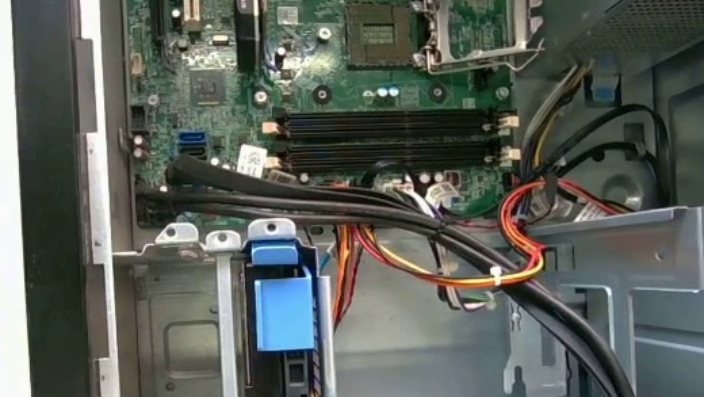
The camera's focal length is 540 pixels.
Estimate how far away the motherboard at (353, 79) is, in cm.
34.5
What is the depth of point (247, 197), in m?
0.264
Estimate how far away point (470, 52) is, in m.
0.344
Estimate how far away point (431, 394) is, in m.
0.362
